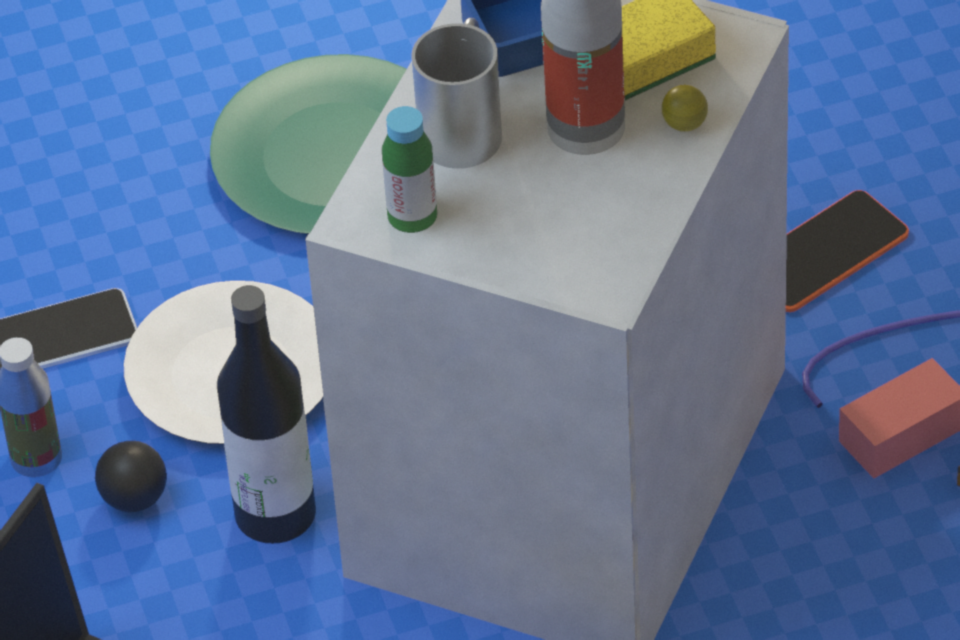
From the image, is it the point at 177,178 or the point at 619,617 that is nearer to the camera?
the point at 619,617

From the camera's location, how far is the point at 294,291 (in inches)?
167.64

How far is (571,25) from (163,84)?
922 millimetres

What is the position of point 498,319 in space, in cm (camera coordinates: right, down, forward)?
(1.5, 0.0, 365.2)

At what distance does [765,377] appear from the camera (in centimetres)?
409.9

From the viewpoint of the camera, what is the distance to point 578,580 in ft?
12.73

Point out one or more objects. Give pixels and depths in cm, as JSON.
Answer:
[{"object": "phone", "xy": [837, 245], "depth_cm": 425.5}, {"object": "sponge", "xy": [663, 42], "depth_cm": 375.5}]

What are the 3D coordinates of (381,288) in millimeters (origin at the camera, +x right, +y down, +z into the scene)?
(-83, -26, 3685)

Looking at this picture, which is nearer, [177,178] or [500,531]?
[500,531]

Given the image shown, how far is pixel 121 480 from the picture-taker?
4040 mm

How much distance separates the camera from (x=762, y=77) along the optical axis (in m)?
3.78

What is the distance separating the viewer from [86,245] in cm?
431.0

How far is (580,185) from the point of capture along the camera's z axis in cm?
370.5

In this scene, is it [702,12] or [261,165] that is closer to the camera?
[702,12]

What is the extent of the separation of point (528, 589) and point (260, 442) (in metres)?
0.27

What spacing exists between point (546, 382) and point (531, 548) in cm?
23.8

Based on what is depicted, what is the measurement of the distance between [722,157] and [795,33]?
75.7cm

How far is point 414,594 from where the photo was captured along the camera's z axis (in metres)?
4.00
